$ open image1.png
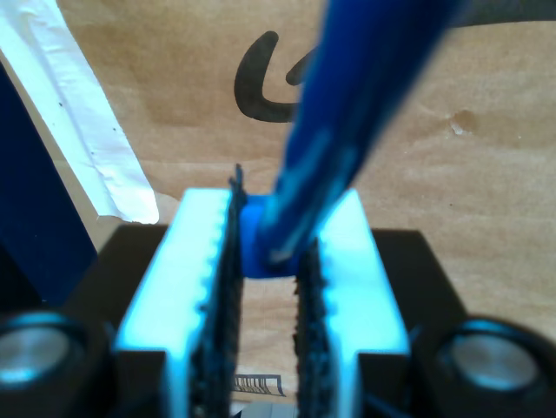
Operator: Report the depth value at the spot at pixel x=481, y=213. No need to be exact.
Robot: 298mm.
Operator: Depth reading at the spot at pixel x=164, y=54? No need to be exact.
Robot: 259mm.
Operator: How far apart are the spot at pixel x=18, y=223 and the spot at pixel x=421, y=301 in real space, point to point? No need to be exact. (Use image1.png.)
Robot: 423mm.
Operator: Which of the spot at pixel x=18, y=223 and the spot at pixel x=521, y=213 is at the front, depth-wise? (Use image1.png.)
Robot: The spot at pixel x=521, y=213.
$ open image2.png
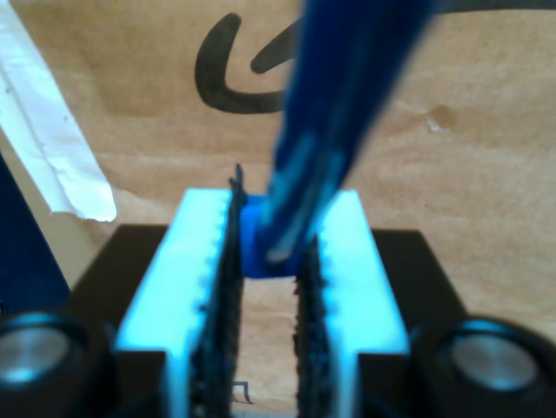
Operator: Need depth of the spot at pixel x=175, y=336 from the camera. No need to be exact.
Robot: 69mm.
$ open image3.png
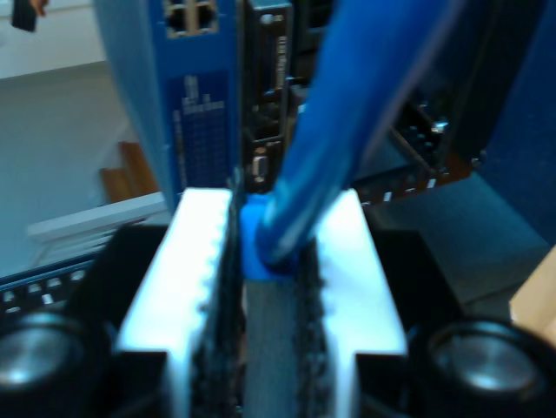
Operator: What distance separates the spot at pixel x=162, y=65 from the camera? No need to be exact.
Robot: 277mm.
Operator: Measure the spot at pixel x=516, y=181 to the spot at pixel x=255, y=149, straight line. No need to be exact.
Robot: 226mm.
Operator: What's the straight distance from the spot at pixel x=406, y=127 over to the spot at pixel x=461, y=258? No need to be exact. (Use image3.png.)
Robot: 619mm.
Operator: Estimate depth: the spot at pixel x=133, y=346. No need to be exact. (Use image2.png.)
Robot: 67mm.
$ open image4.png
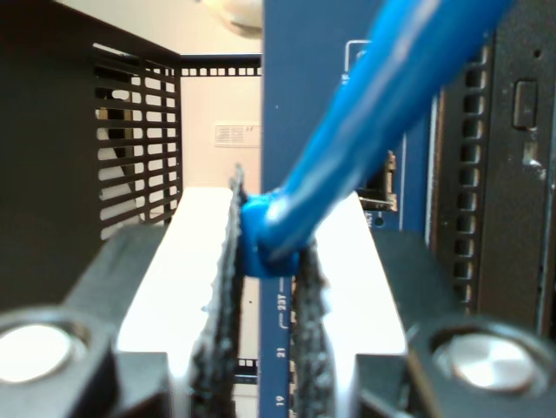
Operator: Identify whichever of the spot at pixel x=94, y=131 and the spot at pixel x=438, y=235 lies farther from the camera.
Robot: The spot at pixel x=94, y=131.
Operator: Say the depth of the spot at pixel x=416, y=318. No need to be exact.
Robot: 73mm.
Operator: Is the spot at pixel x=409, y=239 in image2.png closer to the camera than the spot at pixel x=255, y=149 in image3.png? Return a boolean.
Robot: True
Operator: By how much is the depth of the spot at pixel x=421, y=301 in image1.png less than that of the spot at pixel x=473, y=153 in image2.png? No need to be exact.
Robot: 179mm.
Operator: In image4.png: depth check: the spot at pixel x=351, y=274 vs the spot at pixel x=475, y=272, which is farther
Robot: The spot at pixel x=475, y=272.
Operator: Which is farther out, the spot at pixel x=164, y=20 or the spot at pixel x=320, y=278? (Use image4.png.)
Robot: The spot at pixel x=164, y=20.
